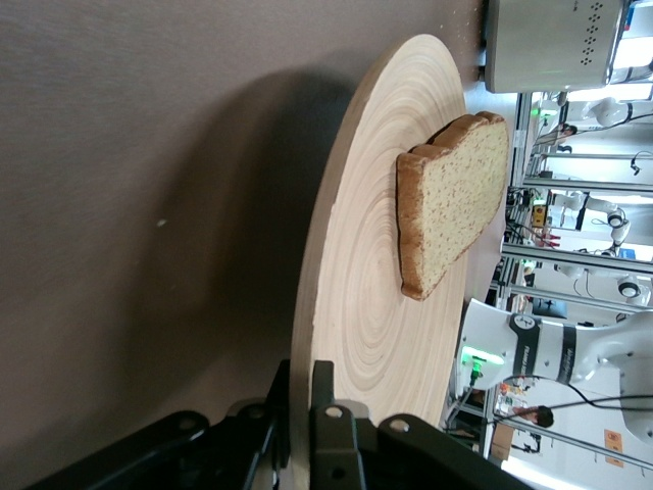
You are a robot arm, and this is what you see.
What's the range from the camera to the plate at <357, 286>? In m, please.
0.224

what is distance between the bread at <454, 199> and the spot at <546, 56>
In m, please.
0.439

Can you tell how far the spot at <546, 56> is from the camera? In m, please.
0.575

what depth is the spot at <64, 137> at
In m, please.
0.113

